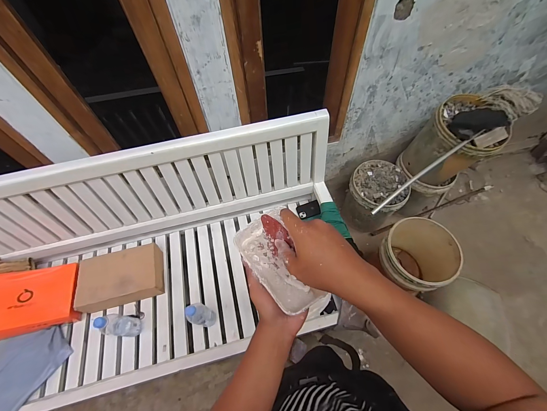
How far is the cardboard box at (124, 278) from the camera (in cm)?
105.4
